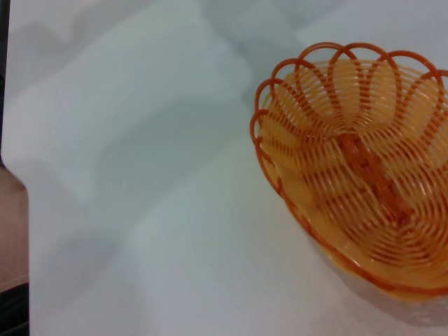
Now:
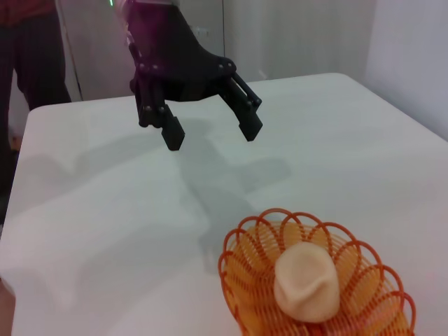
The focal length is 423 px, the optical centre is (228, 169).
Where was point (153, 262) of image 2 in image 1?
[176, 134]
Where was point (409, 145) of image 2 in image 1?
out of view
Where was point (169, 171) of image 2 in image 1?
[180, 19]
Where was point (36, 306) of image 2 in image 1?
[50, 199]
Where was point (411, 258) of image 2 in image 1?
out of view
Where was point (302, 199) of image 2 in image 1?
[353, 27]
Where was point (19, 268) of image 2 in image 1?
[26, 158]
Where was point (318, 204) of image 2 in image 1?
[375, 30]
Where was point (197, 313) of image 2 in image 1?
[234, 187]
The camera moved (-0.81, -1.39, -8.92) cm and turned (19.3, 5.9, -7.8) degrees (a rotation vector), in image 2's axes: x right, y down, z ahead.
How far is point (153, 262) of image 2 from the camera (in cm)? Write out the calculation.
Same point in image 1: (176, 134)
Lens distortion: small
Corrected for the turn = (176, 134) rotated by (-19.3, -5.9, 7.8) degrees = (124, 269)
Parallax in x = 124 - 153 = -29 px
Pixels from centre = 124 - 228 = -104 px
Depth = (focal length * move right - pixels from centre * move ahead) / parallax = (423 * (-0.81) - (-104) * (-8.92)) / (-29) = (-342.63 - 927.68) / (-29) = -1270.31 / (-29) = 43.8 cm
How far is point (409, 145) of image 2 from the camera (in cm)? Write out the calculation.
Same point in image 1: out of view, so can't triangulate
Estimated depth ~ 63.7 cm
